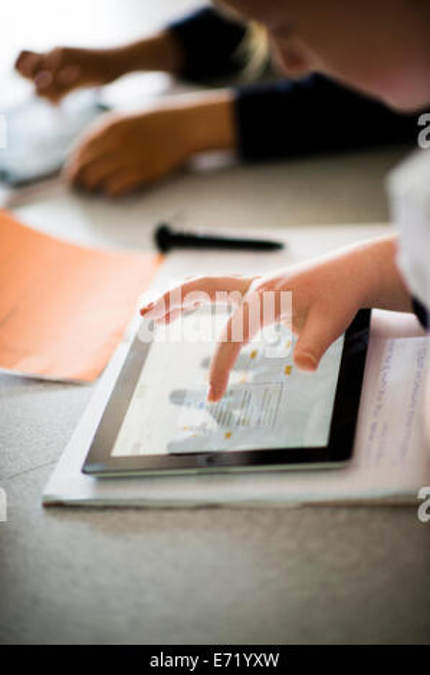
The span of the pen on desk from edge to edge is 1.4 centimetres.
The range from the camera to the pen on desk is 93.6 centimetres.
